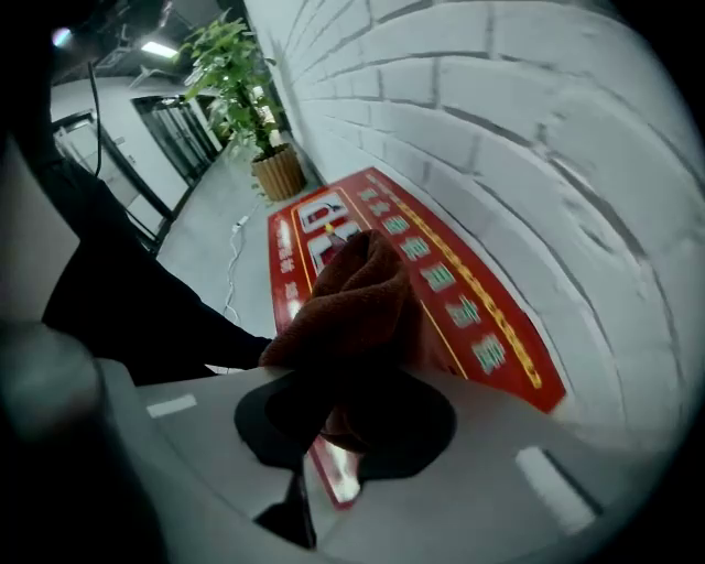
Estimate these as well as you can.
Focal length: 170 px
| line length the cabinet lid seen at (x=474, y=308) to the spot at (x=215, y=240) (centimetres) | 176.8 |
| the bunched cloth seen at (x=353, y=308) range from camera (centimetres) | 9.1 |
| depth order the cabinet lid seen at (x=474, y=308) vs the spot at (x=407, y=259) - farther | spot at (x=407, y=259) |
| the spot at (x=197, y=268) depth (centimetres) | 111.2 |
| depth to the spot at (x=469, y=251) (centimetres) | 12.4 |
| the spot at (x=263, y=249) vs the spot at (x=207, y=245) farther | spot at (x=207, y=245) |
